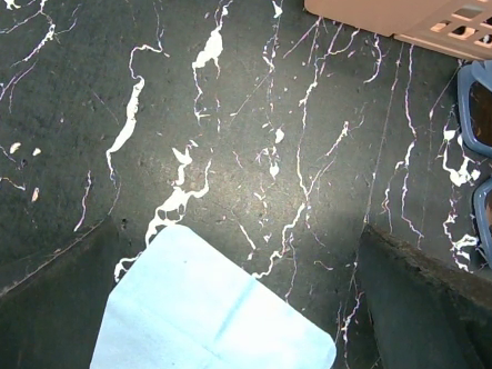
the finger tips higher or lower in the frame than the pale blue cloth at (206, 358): higher
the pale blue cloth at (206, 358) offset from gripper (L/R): 19 mm to the left
